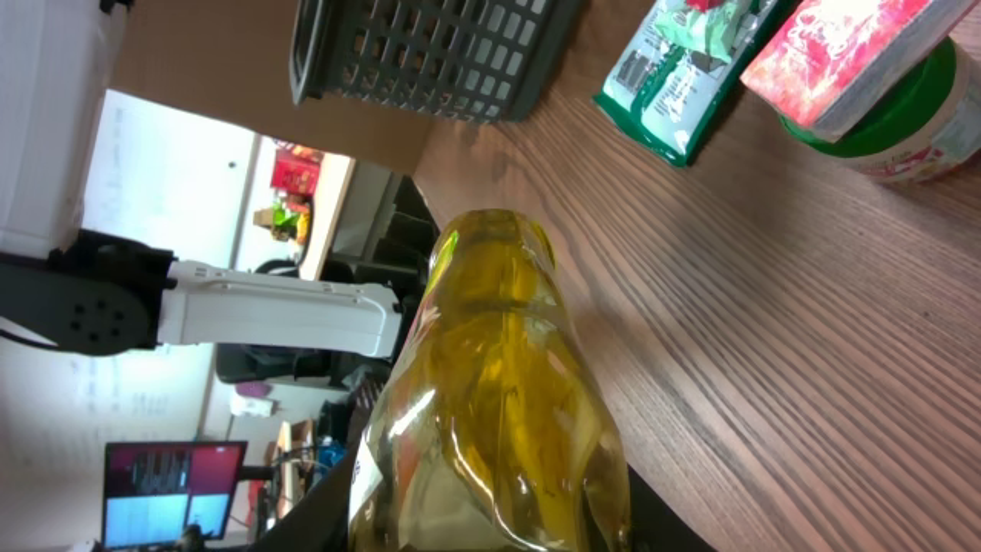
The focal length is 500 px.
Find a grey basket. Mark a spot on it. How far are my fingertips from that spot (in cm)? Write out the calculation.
Where the fingertips would meet: pixel (484, 457), depth ≈ 9.5 cm
Grey basket: pixel (451, 59), depth ≈ 55.8 cm
Forward = object depth - fingertip depth = 55.8 - 9.5 = 46.3 cm
Right of the fingertips ≈ -3.8 cm
Down from the fingertips ≈ -27.7 cm
Straight-line distance = √(forward² + right² + down²) = √(46.3² + (-3.8)² + (-27.7)²) = 54.1 cm
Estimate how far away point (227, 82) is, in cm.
80.1
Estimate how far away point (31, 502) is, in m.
3.003
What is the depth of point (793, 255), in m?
0.324
